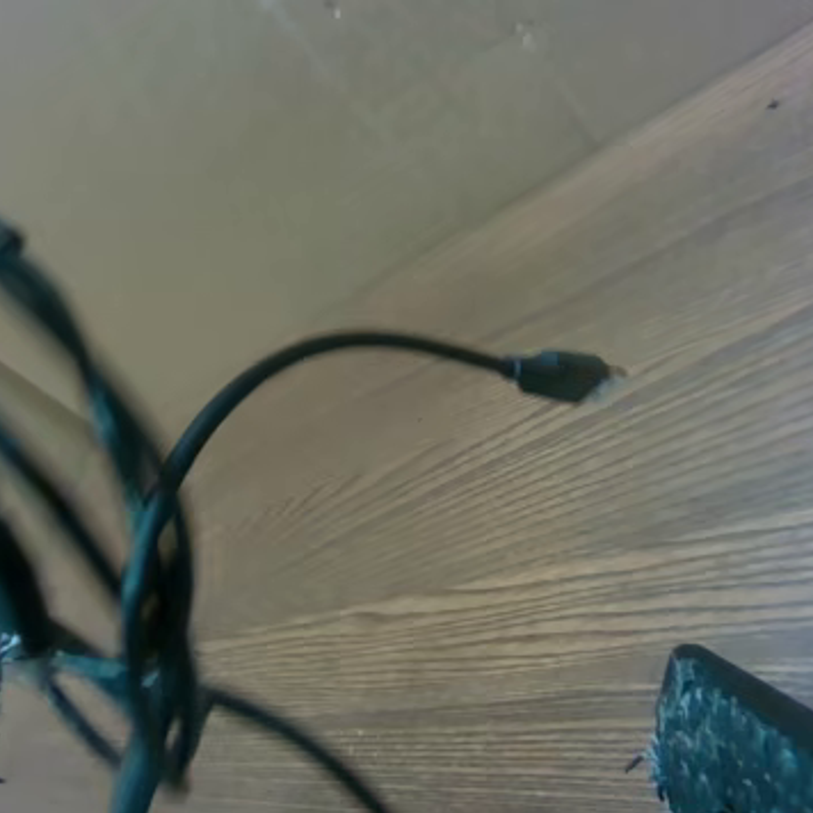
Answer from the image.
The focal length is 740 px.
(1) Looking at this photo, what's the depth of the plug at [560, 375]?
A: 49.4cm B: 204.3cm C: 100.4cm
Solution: A: 49.4cm
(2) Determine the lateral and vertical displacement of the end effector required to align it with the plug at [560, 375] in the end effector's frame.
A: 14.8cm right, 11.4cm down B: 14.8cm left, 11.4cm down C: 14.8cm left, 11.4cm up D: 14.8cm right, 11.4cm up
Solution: A: 14.8cm right, 11.4cm down
